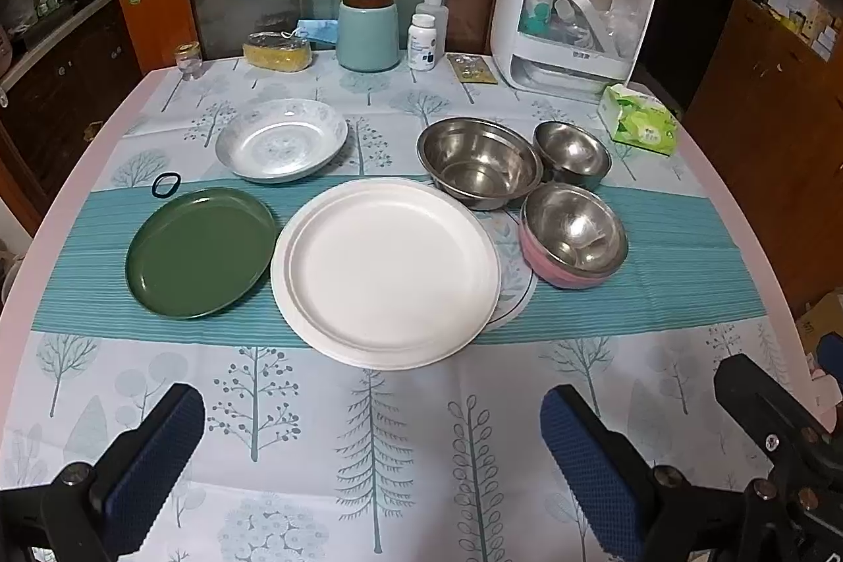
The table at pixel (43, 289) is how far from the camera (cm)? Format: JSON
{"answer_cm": 39.0}

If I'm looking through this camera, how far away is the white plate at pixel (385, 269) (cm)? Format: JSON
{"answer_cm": 40.9}

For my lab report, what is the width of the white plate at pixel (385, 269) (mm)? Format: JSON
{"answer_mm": 228}

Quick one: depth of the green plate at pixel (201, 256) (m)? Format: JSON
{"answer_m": 0.411}

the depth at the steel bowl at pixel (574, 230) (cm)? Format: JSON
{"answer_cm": 39.2}

